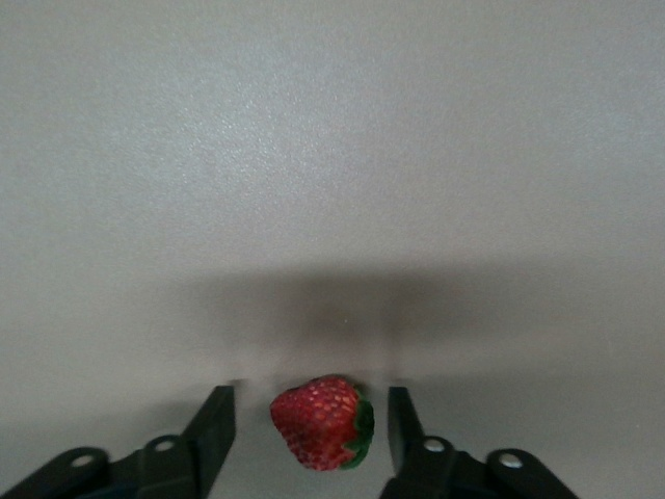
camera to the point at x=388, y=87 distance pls 0.151 m.
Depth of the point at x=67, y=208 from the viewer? 0.151 m.
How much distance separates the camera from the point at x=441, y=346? 0.160 m.
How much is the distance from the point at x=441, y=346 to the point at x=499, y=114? 0.093 m.
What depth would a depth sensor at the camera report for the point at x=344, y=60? 0.149 m.
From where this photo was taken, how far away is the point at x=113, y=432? 0.160 m.
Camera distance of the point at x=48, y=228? 0.152 m.
